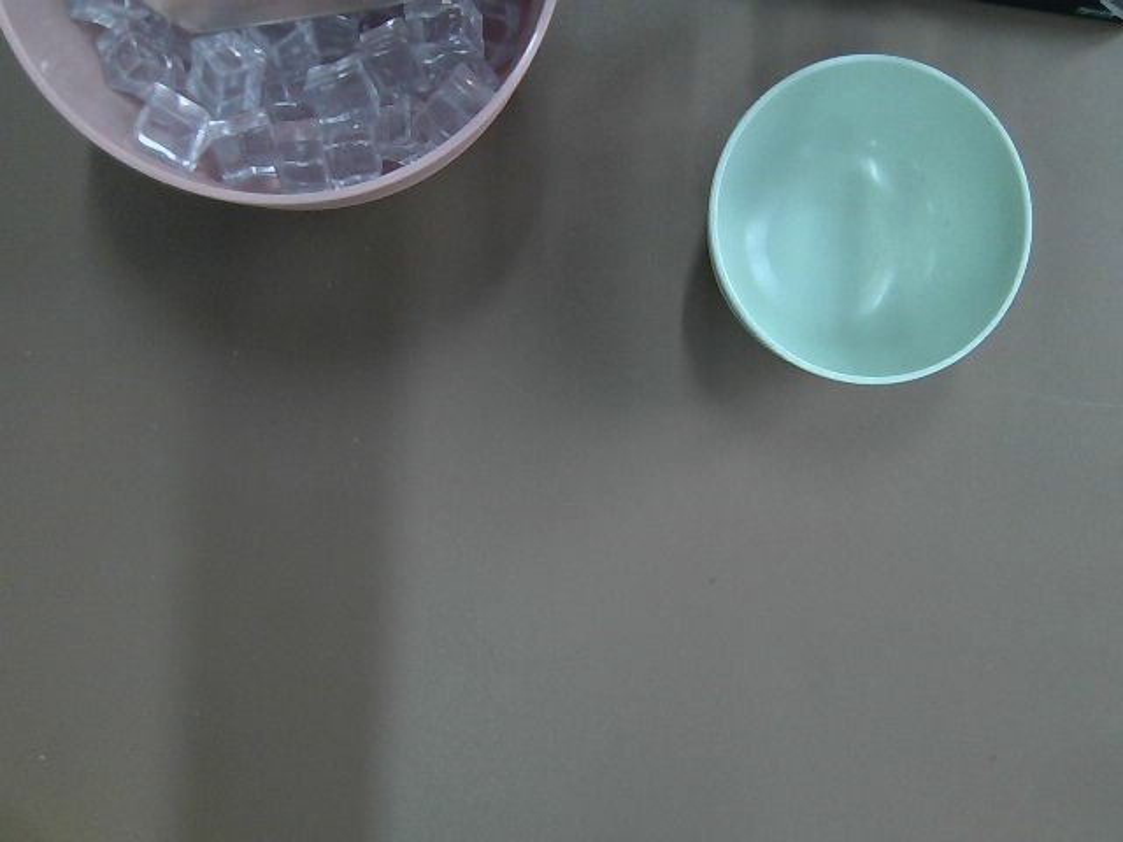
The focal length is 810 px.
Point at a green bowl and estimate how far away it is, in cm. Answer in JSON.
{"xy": [871, 211], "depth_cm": 37.9}
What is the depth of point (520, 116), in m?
0.377
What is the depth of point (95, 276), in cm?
36.3
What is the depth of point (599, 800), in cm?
38.1
